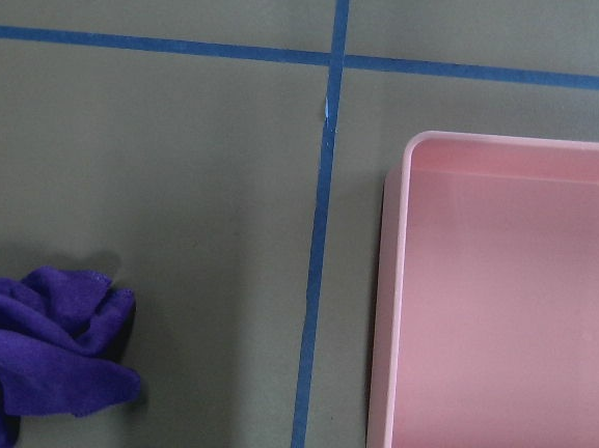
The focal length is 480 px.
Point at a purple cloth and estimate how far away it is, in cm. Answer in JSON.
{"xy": [28, 348], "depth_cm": 30.9}
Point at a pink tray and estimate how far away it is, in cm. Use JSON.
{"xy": [490, 302], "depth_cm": 35.9}
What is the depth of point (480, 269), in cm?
36.1
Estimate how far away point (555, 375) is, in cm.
35.2
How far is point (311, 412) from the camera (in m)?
0.361
